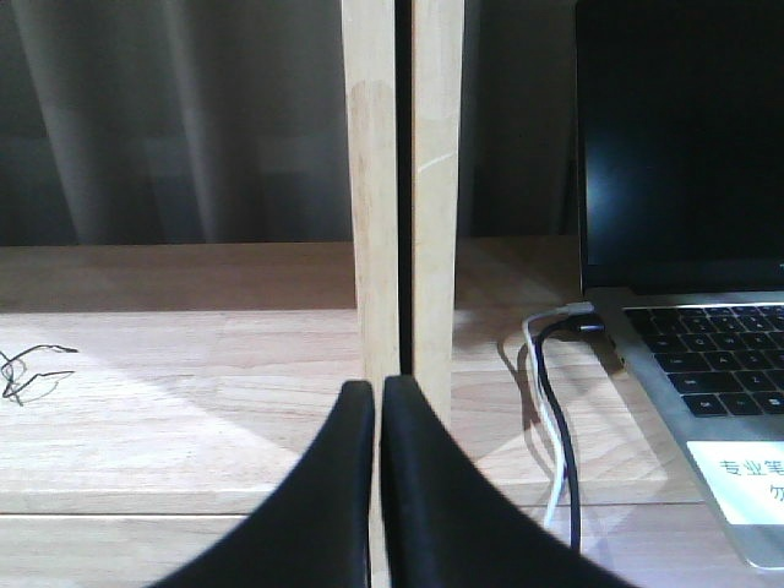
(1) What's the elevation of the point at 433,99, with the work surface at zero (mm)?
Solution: 192
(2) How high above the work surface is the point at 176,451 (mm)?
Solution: 0
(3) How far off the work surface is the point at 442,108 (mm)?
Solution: 189
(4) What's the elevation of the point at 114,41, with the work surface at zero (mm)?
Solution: 181
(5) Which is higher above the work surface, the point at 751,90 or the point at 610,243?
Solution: point at 751,90
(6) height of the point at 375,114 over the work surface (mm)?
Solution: 189
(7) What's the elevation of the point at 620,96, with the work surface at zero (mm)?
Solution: 145
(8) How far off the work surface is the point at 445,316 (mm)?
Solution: 97
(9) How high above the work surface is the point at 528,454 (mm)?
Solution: 0
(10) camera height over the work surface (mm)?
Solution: 236
